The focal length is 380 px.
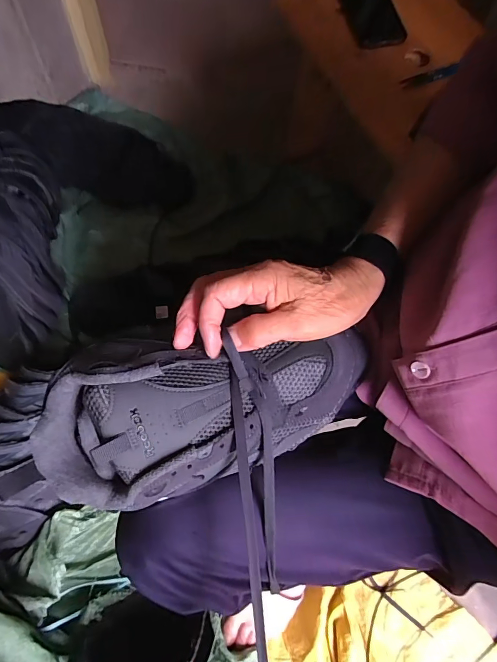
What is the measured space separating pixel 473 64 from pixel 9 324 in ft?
2.70

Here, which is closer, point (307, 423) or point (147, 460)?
point (147, 460)

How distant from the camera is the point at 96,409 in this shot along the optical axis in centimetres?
24.0

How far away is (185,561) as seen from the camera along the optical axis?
28.4 centimetres

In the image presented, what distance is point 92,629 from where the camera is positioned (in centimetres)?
56.1

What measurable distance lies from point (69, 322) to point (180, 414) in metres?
0.64

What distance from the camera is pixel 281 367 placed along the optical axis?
28.6 centimetres

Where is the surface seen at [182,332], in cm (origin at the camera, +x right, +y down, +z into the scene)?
(-5.0, 0.2, 28.0)

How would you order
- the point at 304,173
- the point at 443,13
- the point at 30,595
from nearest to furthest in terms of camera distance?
the point at 30,595 < the point at 443,13 < the point at 304,173

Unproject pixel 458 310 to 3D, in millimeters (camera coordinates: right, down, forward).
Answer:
(134, -12, 248)

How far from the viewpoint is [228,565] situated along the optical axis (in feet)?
0.95

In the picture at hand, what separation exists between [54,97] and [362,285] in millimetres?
1039

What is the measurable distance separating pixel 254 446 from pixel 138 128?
103.5 centimetres

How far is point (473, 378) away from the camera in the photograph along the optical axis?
248 mm

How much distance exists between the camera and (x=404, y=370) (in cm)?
27.9

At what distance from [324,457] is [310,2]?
734 mm

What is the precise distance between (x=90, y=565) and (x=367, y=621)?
1.640ft

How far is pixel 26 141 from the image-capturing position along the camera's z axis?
860mm

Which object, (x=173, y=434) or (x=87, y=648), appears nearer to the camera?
(x=173, y=434)

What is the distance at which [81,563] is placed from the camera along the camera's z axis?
631mm

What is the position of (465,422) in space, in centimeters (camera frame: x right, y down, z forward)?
(14.5, 6.2, 25.7)

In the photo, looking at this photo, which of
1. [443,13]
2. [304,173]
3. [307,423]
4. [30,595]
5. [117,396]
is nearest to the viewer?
[117,396]

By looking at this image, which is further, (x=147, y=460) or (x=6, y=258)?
(x=6, y=258)
